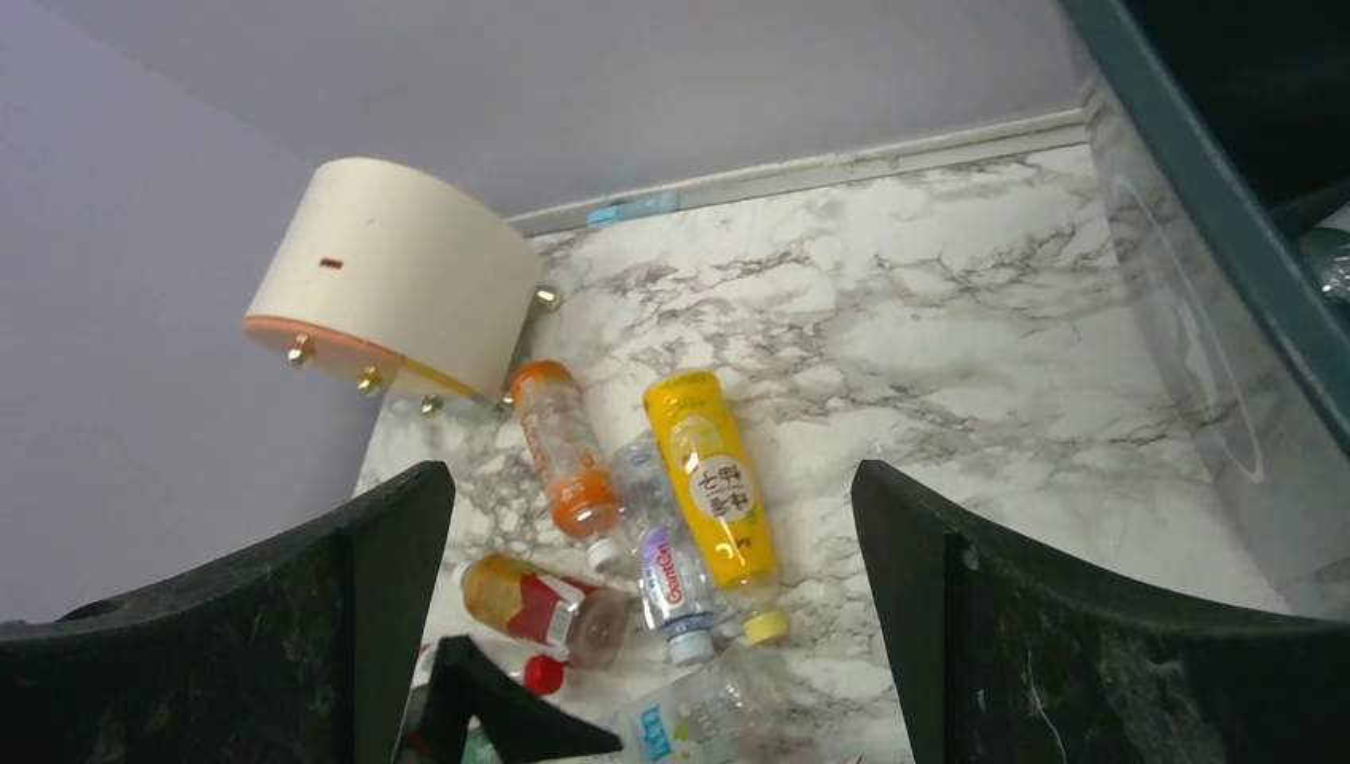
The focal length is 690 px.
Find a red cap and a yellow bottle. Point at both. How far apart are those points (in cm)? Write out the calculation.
Red cap: pixel (550, 667), depth: about 57.1 cm
Yellow bottle: pixel (696, 430), depth: about 54.0 cm
Difference in the image plane: about 23.3 cm
Depth difference = 57.1 - 54.0 = 3.1 cm
Distance = sqrt(difference in the image plane^2 + depth difference^2) = sqrt(23.3^2 + 3.1^2) = 23.5 cm
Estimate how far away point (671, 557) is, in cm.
53.2
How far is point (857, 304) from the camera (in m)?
0.577
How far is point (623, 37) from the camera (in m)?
0.565
